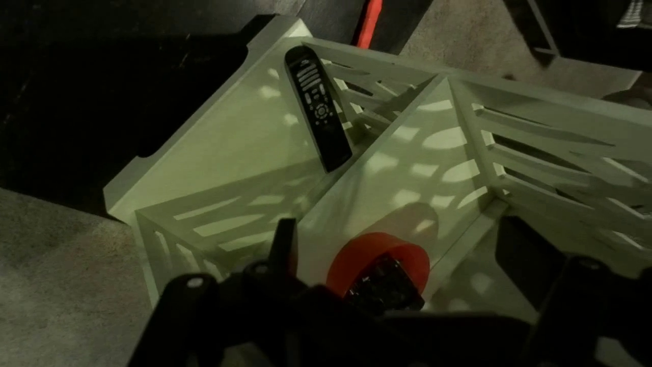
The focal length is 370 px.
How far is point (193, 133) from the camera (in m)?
0.570
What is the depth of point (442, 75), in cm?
35.1
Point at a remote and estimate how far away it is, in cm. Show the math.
Pixel: (318, 109)
Edges: (297, 46), (341, 165)
Apparent size = sqrt((341 - 297)^2 + (165 - 46)^2) = 127 px
Real size ≈ 22.8 cm
Distance from the camera = focal length * real size / apparent size = 370 * 22.8 / 127 = 66.4 cm
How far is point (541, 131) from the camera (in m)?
0.315
